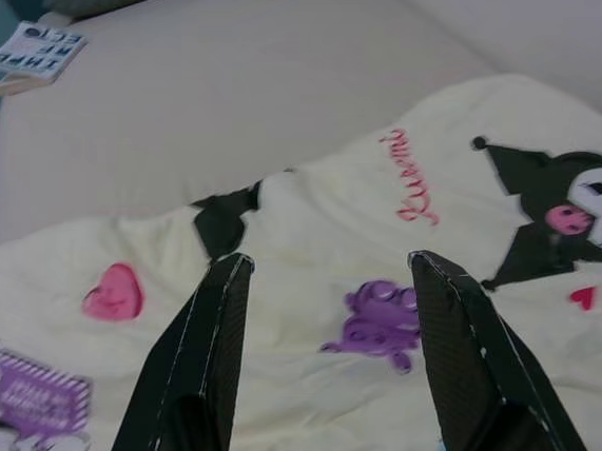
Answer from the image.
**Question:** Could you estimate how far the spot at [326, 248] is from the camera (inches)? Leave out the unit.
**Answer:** 19.7

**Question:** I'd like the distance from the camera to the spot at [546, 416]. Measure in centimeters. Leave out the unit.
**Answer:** 6.5

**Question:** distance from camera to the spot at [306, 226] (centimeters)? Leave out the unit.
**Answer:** 51.9

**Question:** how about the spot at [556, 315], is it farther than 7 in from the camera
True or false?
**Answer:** true

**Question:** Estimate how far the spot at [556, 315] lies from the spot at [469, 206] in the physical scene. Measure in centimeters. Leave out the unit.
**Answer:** 16.5

